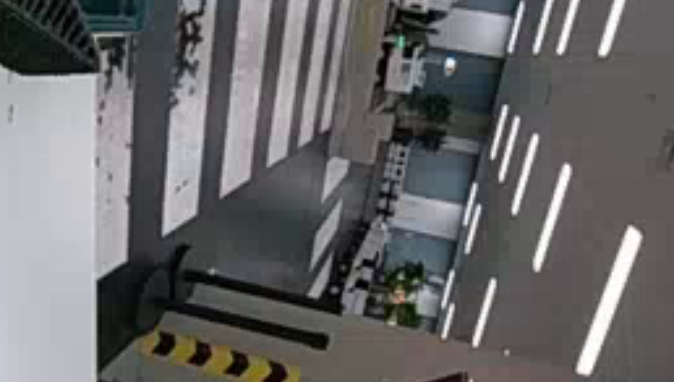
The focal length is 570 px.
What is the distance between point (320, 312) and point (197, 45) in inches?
62.73

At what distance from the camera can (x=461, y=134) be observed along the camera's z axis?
14.71m

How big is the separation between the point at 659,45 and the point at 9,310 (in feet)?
16.56

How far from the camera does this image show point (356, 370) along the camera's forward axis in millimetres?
2723

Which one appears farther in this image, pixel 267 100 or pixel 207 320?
pixel 267 100

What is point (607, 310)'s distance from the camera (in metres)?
4.13

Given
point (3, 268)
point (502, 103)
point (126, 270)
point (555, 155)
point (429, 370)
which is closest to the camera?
point (3, 268)

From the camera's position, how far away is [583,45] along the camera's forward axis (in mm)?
7039

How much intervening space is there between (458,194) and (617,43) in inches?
377.90

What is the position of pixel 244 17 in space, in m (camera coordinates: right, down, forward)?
(-0.520, -0.962, 3.214)

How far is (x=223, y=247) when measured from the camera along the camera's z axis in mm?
3658

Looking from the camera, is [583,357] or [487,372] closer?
[487,372]

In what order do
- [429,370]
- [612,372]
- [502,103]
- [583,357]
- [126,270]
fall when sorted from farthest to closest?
[502,103]
[583,357]
[612,372]
[429,370]
[126,270]

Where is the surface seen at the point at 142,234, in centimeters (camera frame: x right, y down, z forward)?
(-87.4, 19.4, 249.5)

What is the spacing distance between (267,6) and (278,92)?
0.74 m

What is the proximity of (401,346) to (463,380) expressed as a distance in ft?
3.34

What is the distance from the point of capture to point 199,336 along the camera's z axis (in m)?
2.76

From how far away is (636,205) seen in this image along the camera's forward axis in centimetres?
419.0

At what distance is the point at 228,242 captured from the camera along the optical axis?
3.73m

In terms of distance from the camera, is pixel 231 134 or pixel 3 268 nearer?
pixel 3 268

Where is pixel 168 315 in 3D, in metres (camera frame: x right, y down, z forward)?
(-0.870, 0.641, 2.844)

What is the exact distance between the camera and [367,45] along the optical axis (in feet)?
23.22

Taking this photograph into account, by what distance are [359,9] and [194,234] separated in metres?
4.51
